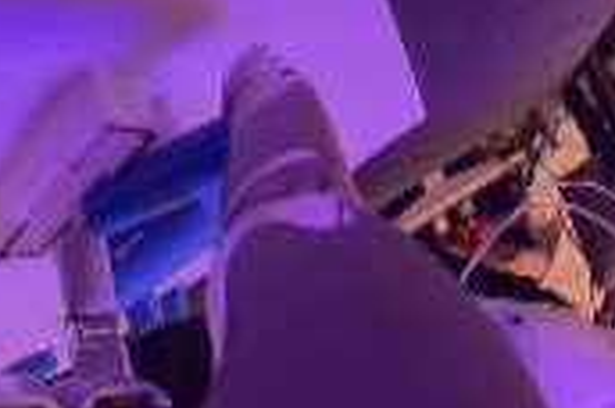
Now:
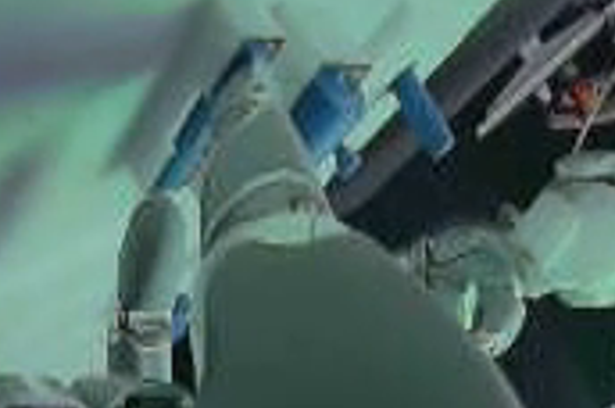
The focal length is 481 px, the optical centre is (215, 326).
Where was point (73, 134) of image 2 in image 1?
out of view
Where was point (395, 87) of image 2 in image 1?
hidden
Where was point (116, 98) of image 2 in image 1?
out of view
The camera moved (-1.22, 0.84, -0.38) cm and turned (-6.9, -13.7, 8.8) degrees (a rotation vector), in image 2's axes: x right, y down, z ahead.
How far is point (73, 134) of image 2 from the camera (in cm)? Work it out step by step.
In image 1: out of view, so can't triangulate
Depth ≈ 11.8 cm
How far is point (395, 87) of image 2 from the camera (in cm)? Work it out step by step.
In image 1: hidden, so can't triangulate
Depth ≈ 24.3 cm
